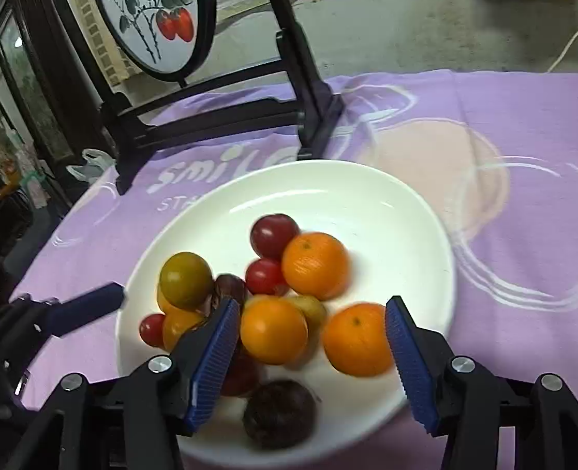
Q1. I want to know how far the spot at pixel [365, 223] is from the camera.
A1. Estimated at 9.6 in.

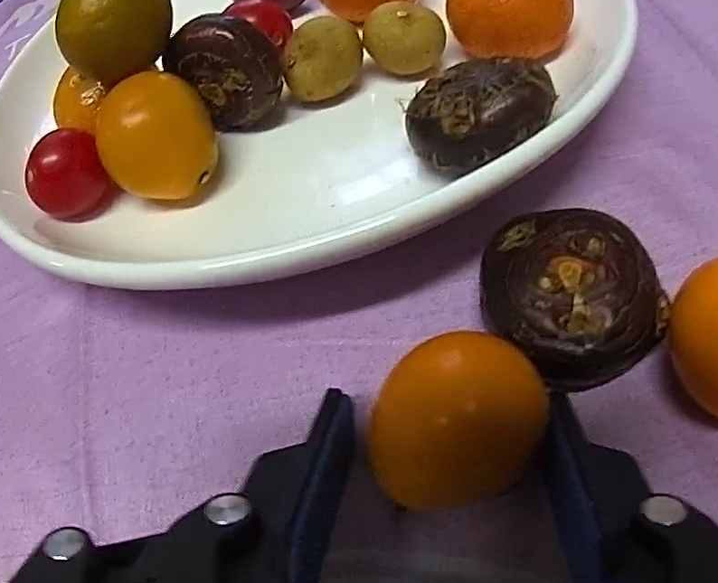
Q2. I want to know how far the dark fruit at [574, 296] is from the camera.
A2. Estimated at 4.4 in.

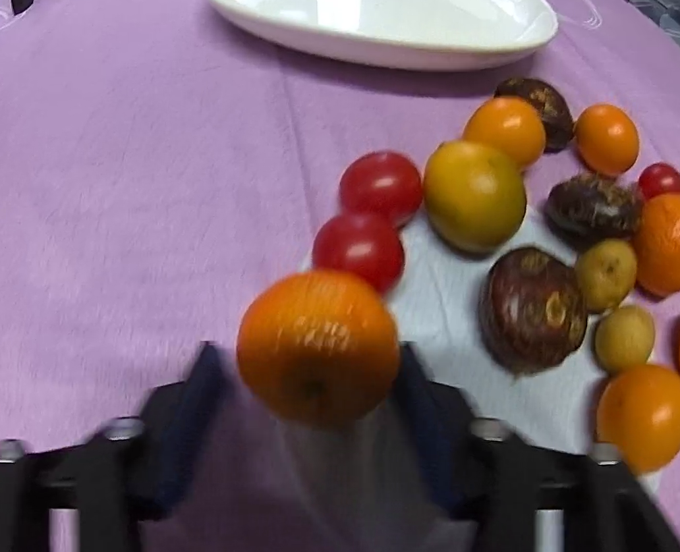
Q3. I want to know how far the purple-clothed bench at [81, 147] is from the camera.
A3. Estimated at 6.2 in.

